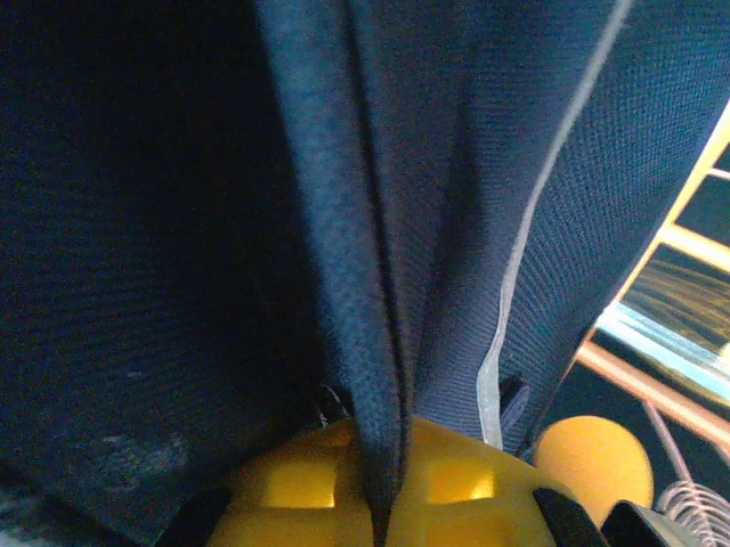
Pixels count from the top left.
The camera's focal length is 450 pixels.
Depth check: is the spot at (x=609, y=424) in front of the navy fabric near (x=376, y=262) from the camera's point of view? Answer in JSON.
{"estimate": false}
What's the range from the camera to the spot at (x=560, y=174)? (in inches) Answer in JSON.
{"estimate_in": 4.4}
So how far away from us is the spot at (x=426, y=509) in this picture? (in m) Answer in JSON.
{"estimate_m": 0.061}
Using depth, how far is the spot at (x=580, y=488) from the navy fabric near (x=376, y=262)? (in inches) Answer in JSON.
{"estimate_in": 33.1}
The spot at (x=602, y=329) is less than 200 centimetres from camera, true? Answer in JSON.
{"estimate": true}
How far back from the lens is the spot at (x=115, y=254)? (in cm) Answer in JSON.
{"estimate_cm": 5.6}
